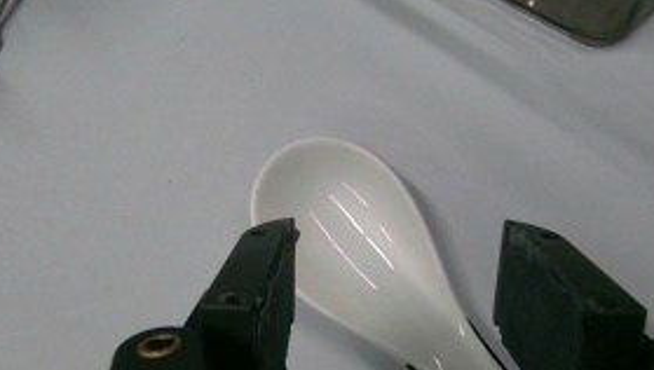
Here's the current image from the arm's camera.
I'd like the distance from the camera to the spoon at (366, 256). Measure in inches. roughly 5.5 in
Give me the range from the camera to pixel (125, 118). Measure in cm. roughly 20.7 cm
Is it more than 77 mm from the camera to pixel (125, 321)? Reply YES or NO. YES
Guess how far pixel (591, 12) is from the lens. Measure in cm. roughly 15.9 cm
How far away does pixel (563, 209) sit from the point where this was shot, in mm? roughly 140 mm
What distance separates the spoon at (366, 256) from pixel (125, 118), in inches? roughly 4.8 in
